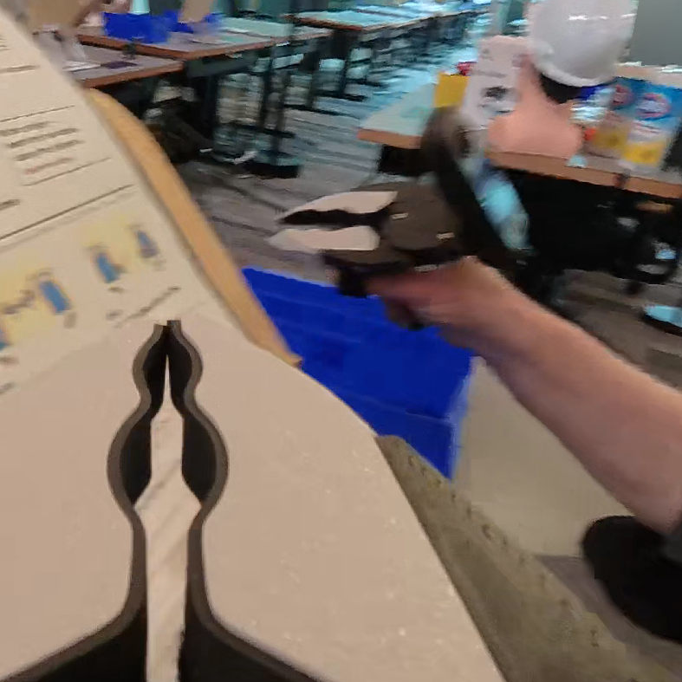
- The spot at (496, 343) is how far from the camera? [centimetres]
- About 59.3 centimeters.
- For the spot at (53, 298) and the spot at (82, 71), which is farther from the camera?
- The spot at (82, 71).
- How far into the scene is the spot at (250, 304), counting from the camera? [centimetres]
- About 44.4 centimeters.
